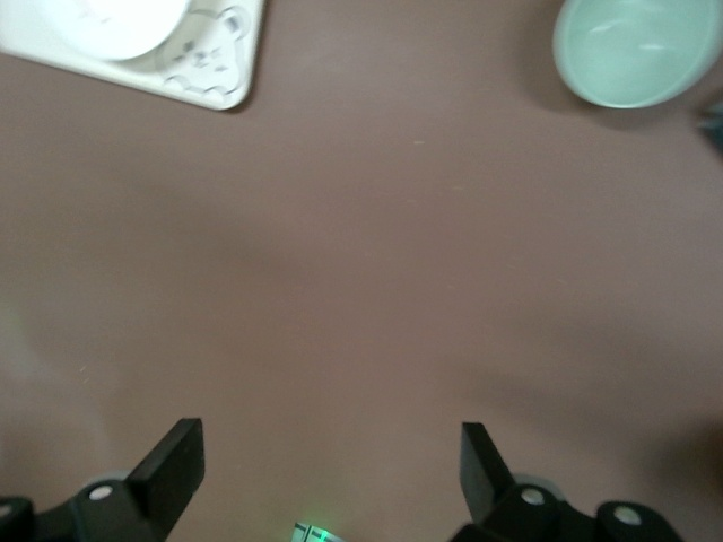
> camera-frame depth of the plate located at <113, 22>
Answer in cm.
52.4 centimetres
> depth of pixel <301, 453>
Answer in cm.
60.8 centimetres
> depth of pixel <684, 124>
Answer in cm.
41.1 centimetres
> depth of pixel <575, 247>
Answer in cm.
45.9 centimetres
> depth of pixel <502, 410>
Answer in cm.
52.1 centimetres
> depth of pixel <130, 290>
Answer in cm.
61.2 centimetres
